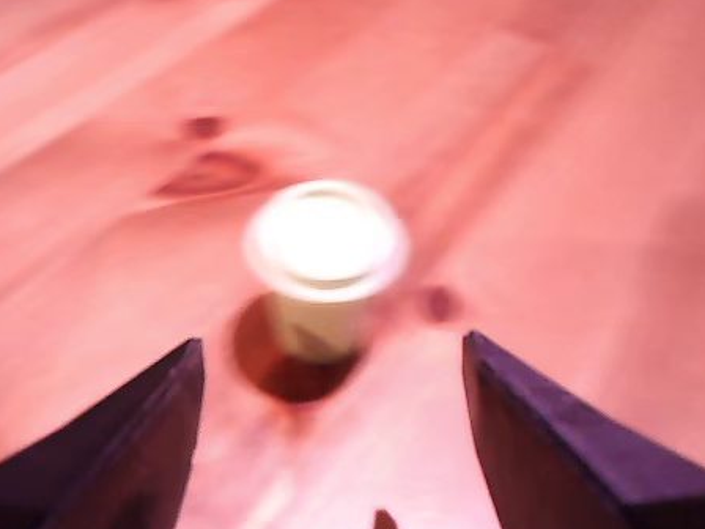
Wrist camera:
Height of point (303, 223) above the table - 4 centimeters
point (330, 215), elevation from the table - 4 centimeters
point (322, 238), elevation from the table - 4 centimeters
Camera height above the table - 17 centimeters
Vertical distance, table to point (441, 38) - 0 centimeters
